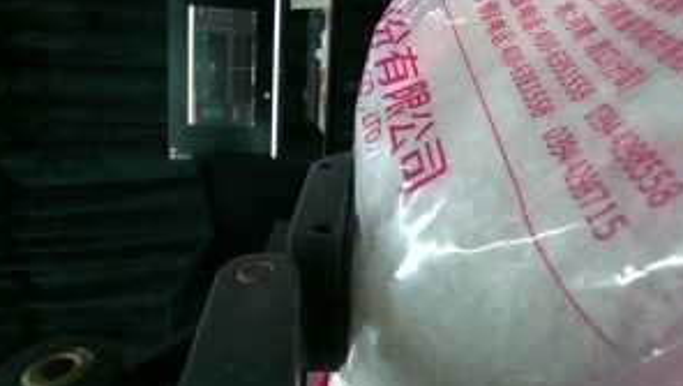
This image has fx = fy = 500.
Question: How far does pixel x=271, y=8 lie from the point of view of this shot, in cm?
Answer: 163.4 centimetres.

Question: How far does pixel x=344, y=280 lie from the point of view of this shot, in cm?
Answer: 8.6 centimetres.

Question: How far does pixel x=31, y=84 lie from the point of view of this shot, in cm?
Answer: 205.5 centimetres.

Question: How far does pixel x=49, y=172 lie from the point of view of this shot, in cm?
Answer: 213.6 centimetres.

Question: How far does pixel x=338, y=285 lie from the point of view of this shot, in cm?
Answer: 8.3 centimetres.

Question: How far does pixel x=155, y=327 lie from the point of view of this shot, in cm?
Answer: 230.9 centimetres.

